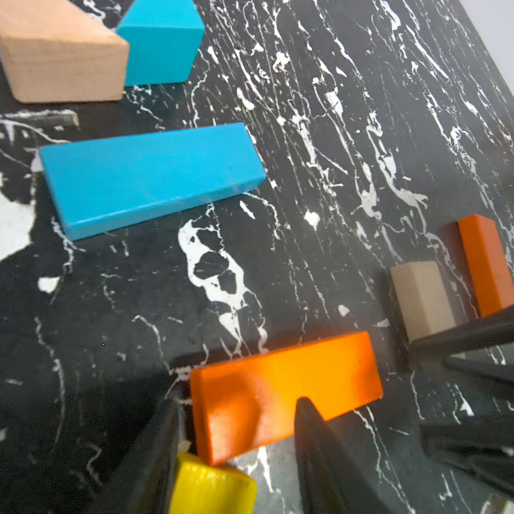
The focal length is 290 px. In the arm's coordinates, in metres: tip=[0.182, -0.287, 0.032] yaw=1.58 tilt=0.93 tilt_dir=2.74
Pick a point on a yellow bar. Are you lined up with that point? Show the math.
Yellow bar: pixel (214, 485)
Where the gripper would land if it went straight down: (229, 410)
Error right in the image ~ -0.004 m
Error up in the image ~ -0.020 m
Image right, in the arm's axes = (cos(yaw), sin(yaw)) = (cos(1.58), sin(1.58)) = (-0.009, 1.000)
Image up, in the arm's axes = (-sin(yaw), cos(yaw)) = (-1.000, -0.009)
Move = error right * image right + error up * image up = -0.004 * (-0.009, 1.000) + (-0.020) * (-1.000, -0.009) = (0.020, -0.004) m
Goal = tip + move = (0.182, -0.287) + (0.020, -0.004) = (0.202, -0.291) m
Distance to move = sqrt(0.020**2 + (-0.004)**2) = 0.02040 m
Lined up (within 0.02 m)? 0.02040 >= 0.02, so no
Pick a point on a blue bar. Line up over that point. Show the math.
Blue bar: pixel (147, 178)
Where the gripper would land if it went straight down: (229, 410)
Error right in the image ~ -0.036 m
Error up in the image ~ 0.078 m
Image right, in the arm's axes = (cos(yaw), sin(yaw)) = (cos(1.58), sin(1.58)) = (-0.009, 1.000)
Image up, in the arm's axes = (-sin(yaw), cos(yaw)) = (-1.000, -0.009)
Move = error right * image right + error up * image up = -0.036 * (-0.009, 1.000) + 0.078 * (-1.000, -0.009) = (-0.078, -0.037) m
Goal = tip + move = (0.182, -0.287) + (-0.078, -0.037) = (0.104, -0.324) m
Distance to move = sqrt((-0.078)**2 + (-0.037)**2) = 0.086 m
Lined up already (within 0.02 m)? 0.086 >= 0.02, so no
